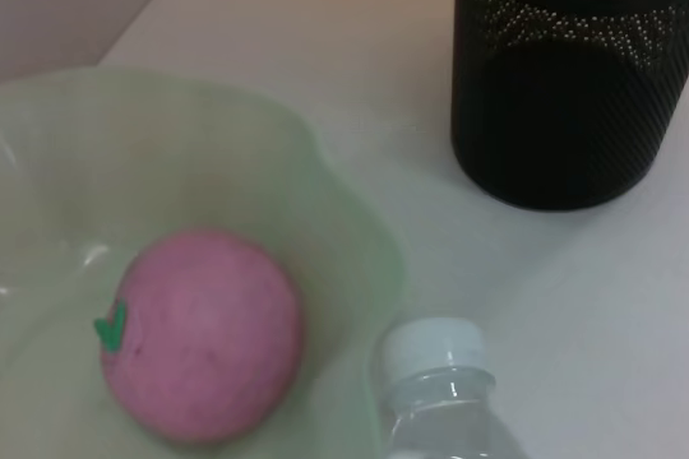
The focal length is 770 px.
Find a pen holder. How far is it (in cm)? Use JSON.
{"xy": [573, 65], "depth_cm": 22.7}
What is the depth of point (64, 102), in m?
0.279
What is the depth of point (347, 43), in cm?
34.6
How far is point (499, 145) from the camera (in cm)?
27.2
